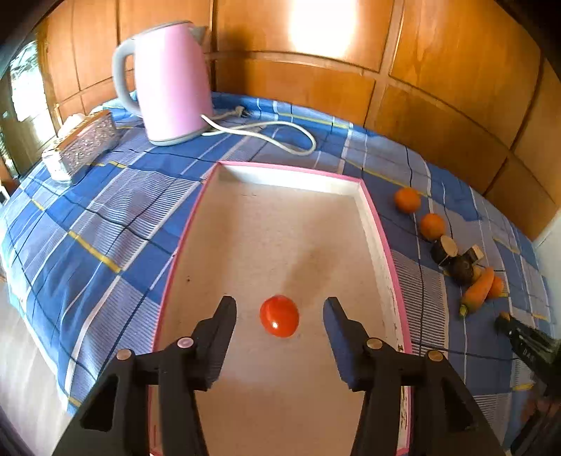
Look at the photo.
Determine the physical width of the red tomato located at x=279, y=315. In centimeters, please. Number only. 2.8
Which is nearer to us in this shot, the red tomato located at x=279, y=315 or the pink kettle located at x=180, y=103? red tomato
